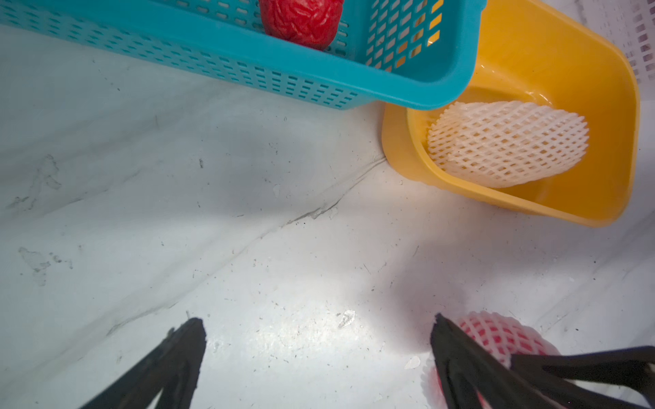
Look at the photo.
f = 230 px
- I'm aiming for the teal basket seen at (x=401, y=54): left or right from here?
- From what I can see, right.
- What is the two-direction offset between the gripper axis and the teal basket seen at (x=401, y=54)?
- Go 5.7 cm right and 10.2 cm up.
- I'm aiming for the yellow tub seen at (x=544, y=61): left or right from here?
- From what I can see, right.
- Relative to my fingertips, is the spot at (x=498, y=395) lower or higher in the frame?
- The spot at (x=498, y=395) is lower in the frame.
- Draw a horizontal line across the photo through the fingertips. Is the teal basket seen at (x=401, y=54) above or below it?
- The teal basket seen at (x=401, y=54) appears above the fingertips in the photo.
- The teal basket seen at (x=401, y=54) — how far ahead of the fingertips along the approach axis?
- 13.1 cm forward.
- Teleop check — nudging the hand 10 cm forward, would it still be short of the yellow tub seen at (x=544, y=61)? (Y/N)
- Y
